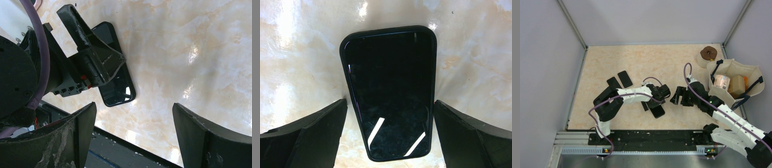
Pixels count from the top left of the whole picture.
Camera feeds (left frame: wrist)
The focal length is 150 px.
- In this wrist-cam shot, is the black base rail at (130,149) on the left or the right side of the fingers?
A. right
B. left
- B.
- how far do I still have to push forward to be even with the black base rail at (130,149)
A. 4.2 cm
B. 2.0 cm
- B.
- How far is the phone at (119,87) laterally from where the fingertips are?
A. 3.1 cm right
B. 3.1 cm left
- B.
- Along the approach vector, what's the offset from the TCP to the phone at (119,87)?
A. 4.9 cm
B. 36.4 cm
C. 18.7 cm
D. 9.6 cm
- D.
